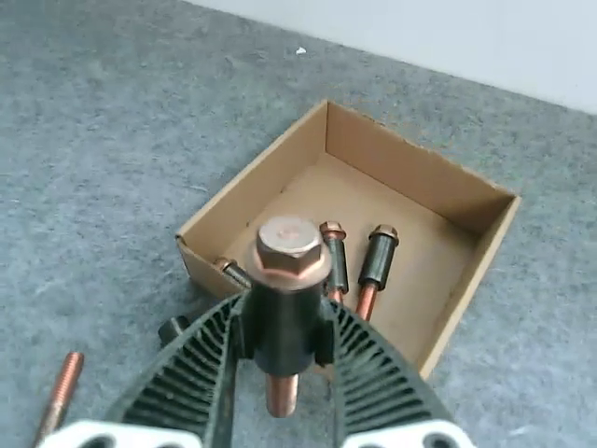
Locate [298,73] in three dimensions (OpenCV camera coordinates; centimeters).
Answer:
(-1.1, -14.7, 41.0)

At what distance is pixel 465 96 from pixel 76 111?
353 mm

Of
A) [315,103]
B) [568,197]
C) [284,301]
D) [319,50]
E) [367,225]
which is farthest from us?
[319,50]

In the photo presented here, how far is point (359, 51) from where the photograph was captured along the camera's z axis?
1.433ft

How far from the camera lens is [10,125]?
343 mm

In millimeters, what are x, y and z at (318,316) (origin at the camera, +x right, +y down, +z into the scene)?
(2, 25, 112)

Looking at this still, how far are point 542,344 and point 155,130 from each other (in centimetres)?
32.8

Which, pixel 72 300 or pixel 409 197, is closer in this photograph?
pixel 72 300

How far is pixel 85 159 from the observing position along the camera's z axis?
327 millimetres

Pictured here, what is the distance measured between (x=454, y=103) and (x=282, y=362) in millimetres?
355

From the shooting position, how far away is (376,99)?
395 millimetres

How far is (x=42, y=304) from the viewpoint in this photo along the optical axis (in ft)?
0.849

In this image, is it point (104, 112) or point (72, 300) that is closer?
point (72, 300)

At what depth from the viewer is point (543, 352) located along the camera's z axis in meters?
0.265

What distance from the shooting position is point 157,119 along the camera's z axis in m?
0.358

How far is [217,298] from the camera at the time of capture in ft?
0.884

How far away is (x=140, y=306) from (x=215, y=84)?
222 mm

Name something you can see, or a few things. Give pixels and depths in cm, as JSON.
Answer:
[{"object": "box", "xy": [420, 167], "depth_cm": 29.9}]
